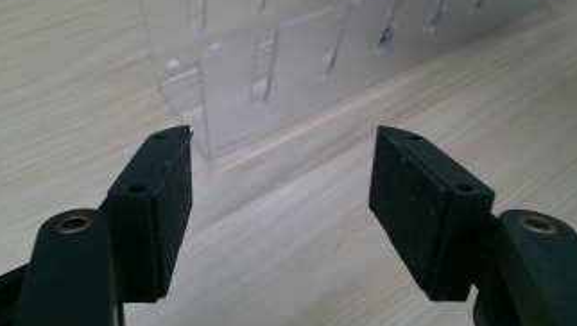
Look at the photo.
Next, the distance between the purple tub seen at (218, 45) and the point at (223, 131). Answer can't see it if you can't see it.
can't see it
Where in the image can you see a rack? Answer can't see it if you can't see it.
(327, 42)
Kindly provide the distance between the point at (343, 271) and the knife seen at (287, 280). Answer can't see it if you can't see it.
can't see it
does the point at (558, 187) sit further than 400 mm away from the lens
No
